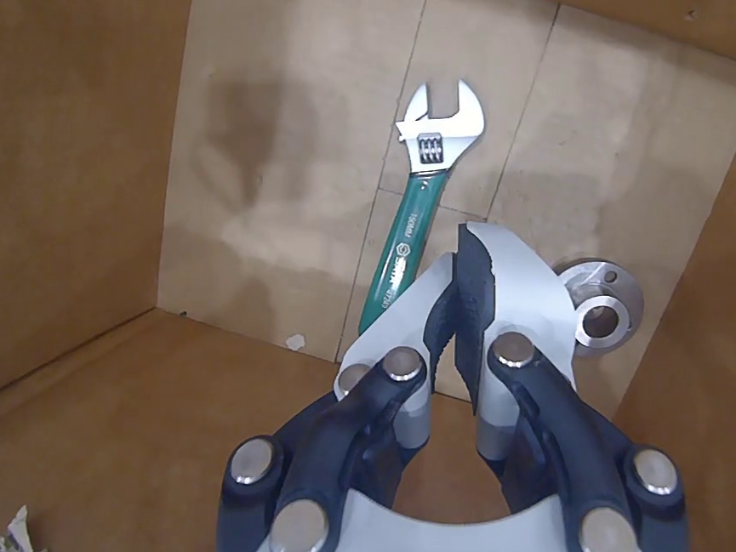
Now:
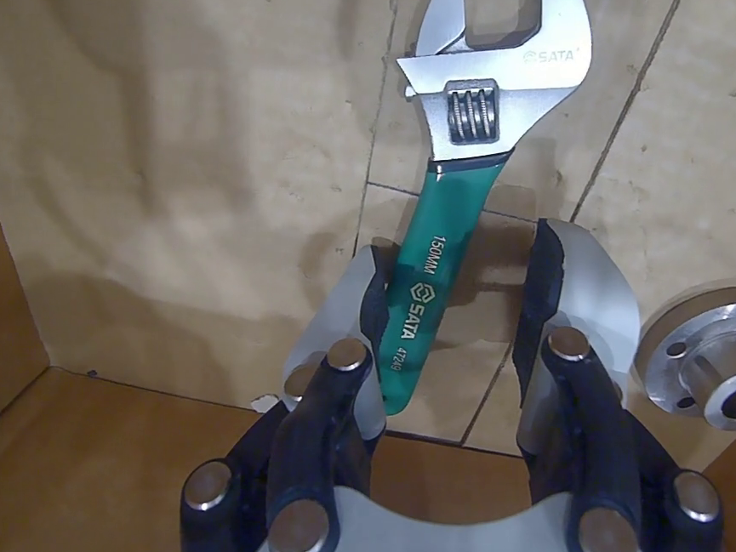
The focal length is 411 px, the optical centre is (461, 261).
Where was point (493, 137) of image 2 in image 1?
[441, 160]
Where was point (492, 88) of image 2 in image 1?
[439, 137]
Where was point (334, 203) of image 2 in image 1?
[359, 198]
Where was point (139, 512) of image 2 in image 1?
[207, 384]
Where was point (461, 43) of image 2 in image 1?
[425, 117]
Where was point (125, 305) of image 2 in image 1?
[224, 260]
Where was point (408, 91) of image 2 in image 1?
[400, 138]
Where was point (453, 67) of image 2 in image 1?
[421, 127]
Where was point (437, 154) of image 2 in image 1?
[413, 169]
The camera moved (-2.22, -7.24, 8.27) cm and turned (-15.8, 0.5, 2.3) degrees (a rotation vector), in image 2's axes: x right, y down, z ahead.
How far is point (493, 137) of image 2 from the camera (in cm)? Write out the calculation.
Same point in image 1: (441, 160)
Lens distortion: small
With the camera's turn undone = (441, 160) rotated by (15.8, -0.5, -2.3) degrees = (428, 29)
Shift in y = 29 − 137 = -108 px
Pixels from centre = 29 − 261 = -232 px
Depth = (focal length × move down − pixels from centre × move ahead) ÷ shift = (411 × (-7.24) − (-232) × 8.27) ÷ (-108) = (-2975.64 − (-1918.64)) ÷ (-108) = -1057 ÷ (-108) = 9.8 cm
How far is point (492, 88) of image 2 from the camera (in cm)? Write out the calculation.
Same point in image 1: (439, 137)
Lens distortion: small
With the camera's turn undone = (439, 137) rotated by (15.8, -0.5, -2.3) degrees = (424, -1)
Shift in y = -1 − 88 = -89 px
Pixels from centre = -1 − 261 = -262 px
Depth = (focal length × move down − pixels from centre × move ahead) ÷ shift = (411 × (-7.24) − (-262) × 8.27) ÷ (-89) = (-2975.64 − (-2166.74)) ÷ (-89) = -808.9 ÷ (-89) = 9.1 cm
